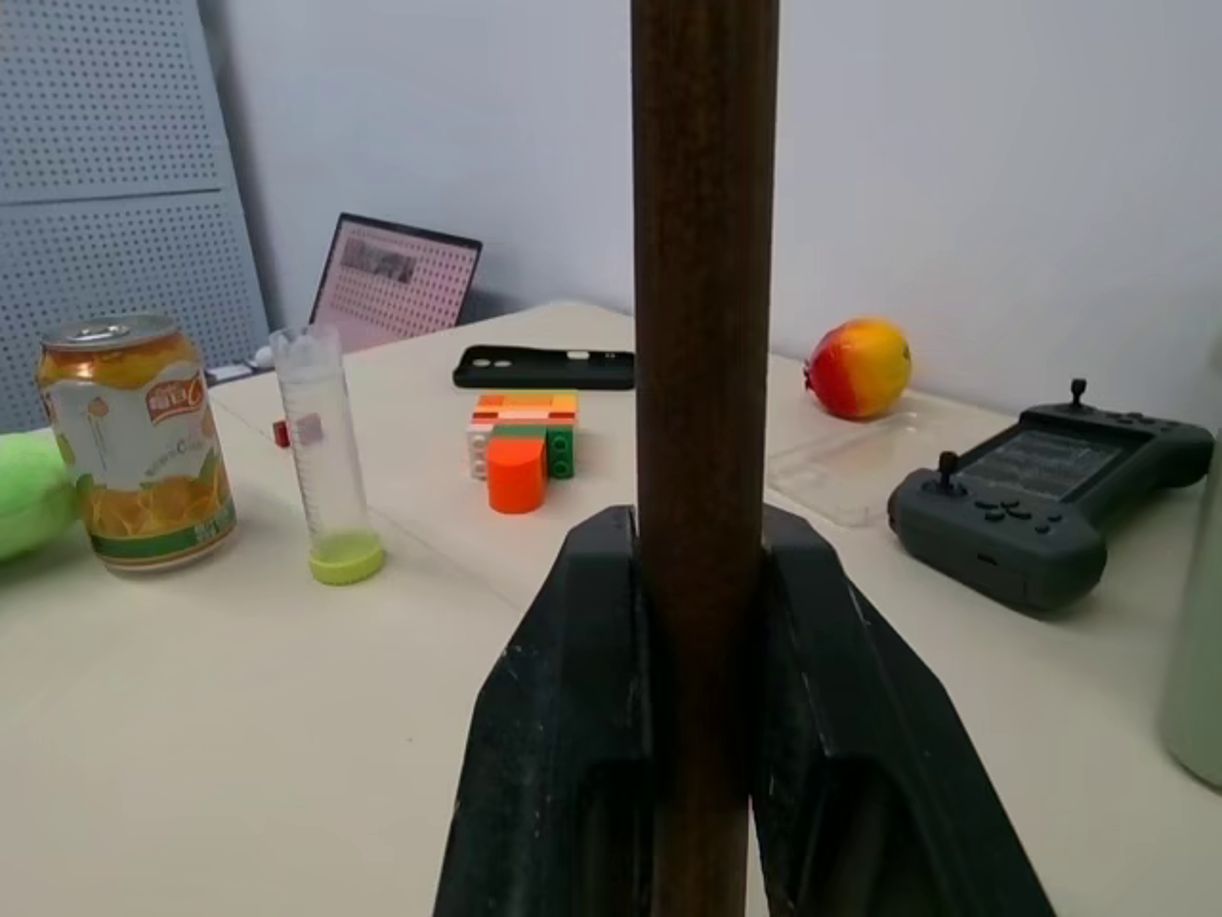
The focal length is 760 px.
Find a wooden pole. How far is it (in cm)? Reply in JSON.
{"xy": [701, 52], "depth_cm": 6.3}
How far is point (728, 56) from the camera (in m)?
0.063
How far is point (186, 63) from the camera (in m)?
1.185
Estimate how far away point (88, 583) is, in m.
0.366
